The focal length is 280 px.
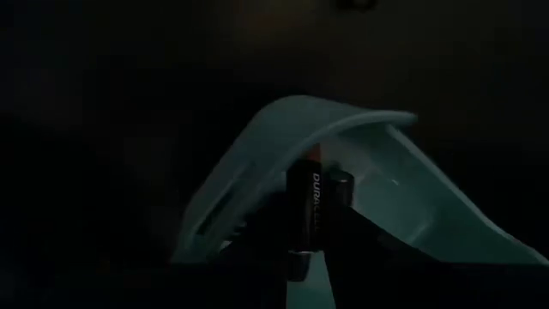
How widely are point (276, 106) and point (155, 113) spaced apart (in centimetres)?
5.1

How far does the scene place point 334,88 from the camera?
133mm

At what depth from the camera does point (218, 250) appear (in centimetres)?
10.0

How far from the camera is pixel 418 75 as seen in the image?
14.3 centimetres

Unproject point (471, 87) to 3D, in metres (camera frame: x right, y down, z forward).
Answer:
(0.111, -0.039, 0.156)

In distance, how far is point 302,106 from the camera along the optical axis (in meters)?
0.122

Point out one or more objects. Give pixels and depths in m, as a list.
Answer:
- copper-and-black battery (306,214): 0.097 m

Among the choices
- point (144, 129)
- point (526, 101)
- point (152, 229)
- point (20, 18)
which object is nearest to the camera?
point (20, 18)

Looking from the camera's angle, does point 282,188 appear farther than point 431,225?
No

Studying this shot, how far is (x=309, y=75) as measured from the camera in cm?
12.6

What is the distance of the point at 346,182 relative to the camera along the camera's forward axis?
0.112 meters

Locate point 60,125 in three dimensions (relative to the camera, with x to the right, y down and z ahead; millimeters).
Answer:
(-85, -12, 108)

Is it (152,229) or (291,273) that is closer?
(291,273)

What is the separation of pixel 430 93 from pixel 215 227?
0.430 feet

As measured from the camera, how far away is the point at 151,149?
12.2 centimetres

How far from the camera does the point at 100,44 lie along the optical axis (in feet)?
0.323

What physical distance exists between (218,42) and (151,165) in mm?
62

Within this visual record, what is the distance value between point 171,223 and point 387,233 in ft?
0.351
